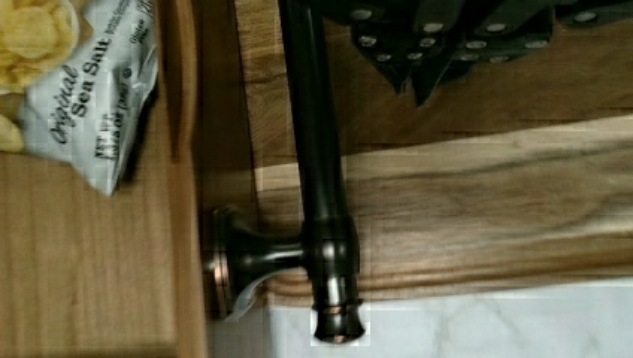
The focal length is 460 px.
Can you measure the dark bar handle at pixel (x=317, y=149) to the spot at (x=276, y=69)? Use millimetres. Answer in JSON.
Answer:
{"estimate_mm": 99}
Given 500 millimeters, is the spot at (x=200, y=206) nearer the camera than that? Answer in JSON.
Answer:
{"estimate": true}
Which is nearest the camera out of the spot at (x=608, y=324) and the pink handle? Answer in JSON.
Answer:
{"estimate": null}
